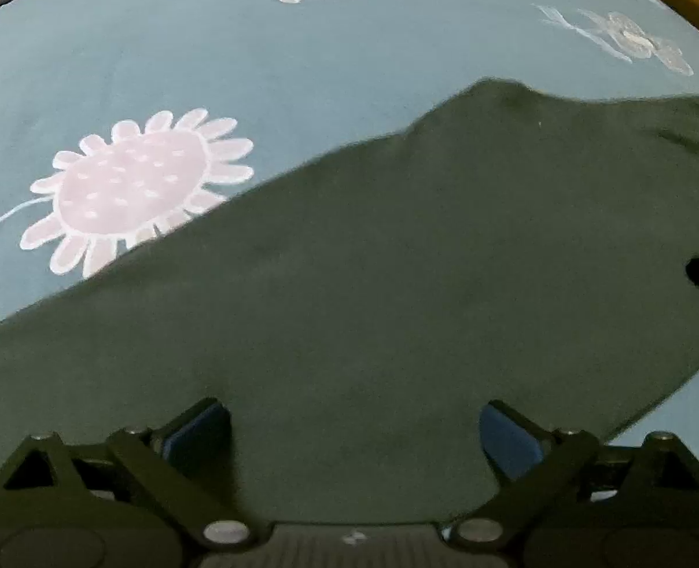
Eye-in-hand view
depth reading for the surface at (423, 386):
15.5 cm
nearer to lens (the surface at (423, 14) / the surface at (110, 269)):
the surface at (110, 269)
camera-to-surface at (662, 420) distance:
15.4 cm
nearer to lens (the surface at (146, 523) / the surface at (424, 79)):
the surface at (146, 523)
